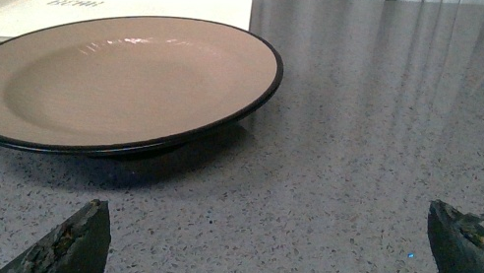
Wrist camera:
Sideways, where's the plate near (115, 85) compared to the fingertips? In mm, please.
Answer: left by 100 millimeters
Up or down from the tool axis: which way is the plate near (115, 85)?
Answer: down
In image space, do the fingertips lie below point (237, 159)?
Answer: yes
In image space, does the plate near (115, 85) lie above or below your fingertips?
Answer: above
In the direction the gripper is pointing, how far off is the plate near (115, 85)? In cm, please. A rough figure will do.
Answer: approximately 21 centimeters
